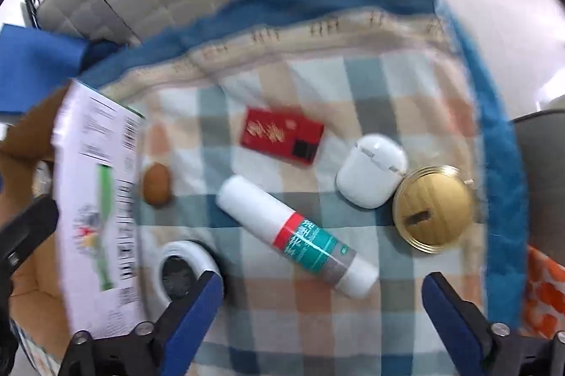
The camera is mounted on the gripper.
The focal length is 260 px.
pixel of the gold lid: (433, 208)
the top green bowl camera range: Top green bowl not visible
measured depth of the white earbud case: 177 millimeters
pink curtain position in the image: No pink curtain in this image
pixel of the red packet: (280, 135)
